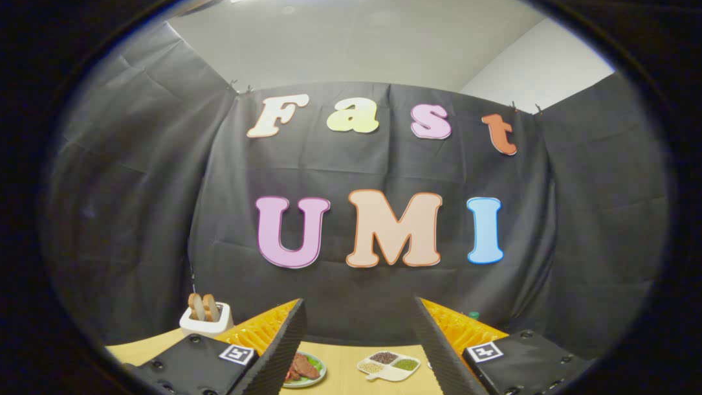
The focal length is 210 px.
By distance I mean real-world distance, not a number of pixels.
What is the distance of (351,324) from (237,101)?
145.3 centimetres

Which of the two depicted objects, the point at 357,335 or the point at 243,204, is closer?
the point at 357,335

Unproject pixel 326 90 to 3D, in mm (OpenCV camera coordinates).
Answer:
(-136, -654, 986)

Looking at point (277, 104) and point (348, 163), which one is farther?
point (277, 104)

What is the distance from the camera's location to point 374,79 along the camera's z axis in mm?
1940

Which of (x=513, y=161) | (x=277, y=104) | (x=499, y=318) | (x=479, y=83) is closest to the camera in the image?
(x=499, y=318)

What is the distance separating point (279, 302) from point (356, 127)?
872 millimetres

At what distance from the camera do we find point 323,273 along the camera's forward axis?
27.45 inches

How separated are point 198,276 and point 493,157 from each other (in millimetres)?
1476

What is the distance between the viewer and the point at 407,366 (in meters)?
0.39

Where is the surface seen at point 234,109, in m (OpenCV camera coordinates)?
(-0.686, -0.613, 1.011)

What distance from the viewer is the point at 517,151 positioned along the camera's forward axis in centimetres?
78.2

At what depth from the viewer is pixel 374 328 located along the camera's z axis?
2.035ft

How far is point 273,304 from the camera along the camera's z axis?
0.67 m

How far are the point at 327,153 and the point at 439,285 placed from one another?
2.382 ft

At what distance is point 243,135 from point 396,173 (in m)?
0.77

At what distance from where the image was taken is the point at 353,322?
0.63 m

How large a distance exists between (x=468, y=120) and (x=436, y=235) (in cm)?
66.4

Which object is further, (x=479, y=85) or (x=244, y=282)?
(x=479, y=85)

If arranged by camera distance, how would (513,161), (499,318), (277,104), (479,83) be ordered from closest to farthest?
(499,318)
(513,161)
(277,104)
(479,83)

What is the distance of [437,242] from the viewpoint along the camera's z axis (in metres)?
0.70

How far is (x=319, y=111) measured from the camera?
0.94m

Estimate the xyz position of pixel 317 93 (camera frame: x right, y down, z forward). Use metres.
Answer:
(-0.182, -0.630, 0.984)
